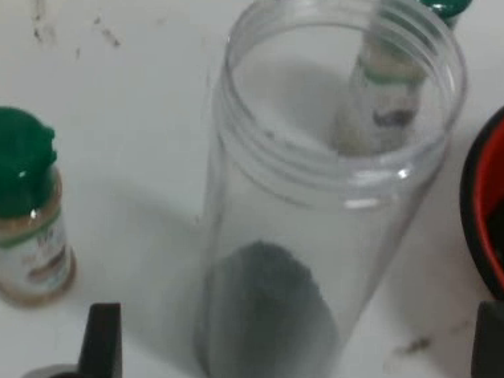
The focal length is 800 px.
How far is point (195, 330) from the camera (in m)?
0.355
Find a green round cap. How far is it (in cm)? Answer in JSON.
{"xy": [1, 155], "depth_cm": 28.2}
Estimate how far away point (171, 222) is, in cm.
38.7
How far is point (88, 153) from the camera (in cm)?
40.7
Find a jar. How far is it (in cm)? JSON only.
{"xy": [305, 219], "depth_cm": 20.5}
